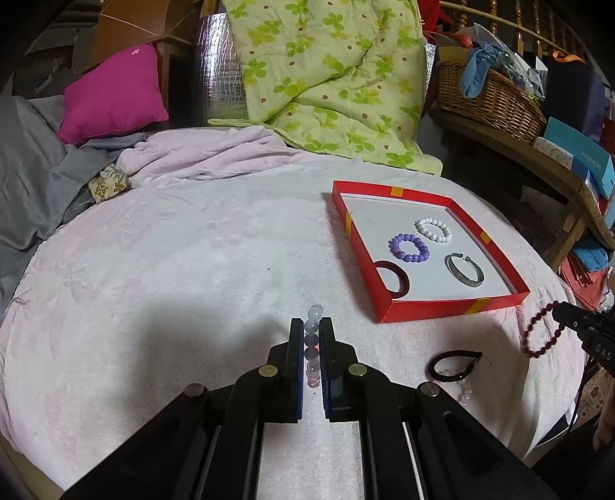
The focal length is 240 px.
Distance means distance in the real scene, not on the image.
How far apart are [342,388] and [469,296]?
260mm

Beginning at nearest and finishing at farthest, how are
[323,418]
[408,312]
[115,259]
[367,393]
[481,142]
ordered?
[367,393] < [323,418] < [408,312] < [115,259] < [481,142]

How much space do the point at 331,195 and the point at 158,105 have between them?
61.3 cm

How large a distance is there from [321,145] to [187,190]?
1.471 feet

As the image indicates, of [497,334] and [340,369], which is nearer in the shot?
[340,369]

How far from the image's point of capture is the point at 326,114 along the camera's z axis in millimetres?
733

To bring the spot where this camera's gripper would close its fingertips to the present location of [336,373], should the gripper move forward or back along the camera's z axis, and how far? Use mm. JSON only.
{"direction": "back", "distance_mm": 57}

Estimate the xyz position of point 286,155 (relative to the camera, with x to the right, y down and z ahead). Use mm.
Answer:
(-53, -281, 564)

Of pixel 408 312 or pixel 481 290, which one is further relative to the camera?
pixel 481 290

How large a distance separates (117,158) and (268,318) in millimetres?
608

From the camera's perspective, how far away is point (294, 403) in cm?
6.4

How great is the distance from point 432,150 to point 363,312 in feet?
3.698

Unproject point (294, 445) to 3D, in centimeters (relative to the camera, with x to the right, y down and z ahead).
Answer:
(-0.9, 12.7, 13.0)

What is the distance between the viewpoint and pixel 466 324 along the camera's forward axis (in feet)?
0.714

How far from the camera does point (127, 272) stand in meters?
0.224

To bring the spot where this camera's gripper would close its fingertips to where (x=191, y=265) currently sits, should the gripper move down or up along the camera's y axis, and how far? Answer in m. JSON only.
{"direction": "up", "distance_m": 0.034}

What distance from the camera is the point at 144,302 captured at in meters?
0.199

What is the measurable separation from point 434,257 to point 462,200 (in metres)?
0.394

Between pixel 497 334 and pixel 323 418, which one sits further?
pixel 497 334

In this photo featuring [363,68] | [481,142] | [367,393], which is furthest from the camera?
[363,68]

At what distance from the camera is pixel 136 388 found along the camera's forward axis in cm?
13.5

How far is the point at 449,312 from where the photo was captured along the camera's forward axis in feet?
0.701

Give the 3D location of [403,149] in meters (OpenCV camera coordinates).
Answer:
(0.364, -0.435, 0.763)

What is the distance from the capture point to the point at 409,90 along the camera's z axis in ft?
2.383

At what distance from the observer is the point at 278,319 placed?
210mm

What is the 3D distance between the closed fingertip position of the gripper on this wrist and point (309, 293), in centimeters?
10.9

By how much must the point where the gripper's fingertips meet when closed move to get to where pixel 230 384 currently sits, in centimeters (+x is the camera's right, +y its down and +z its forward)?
(-5.9, 5.7, 2.8)
